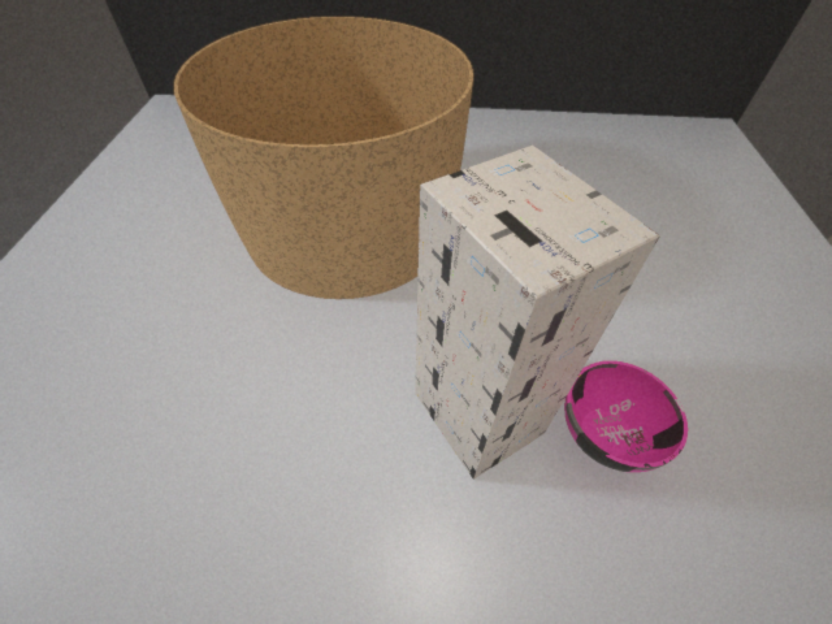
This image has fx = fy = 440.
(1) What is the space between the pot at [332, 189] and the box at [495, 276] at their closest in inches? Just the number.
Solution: 4
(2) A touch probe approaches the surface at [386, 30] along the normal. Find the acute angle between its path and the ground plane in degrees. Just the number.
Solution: 1
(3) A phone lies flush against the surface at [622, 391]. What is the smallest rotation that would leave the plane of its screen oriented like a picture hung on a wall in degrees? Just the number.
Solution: 32
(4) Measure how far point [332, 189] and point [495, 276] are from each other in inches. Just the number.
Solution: 7
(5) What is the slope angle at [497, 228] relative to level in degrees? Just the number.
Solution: 0
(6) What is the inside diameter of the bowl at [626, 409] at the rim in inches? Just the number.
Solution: 3
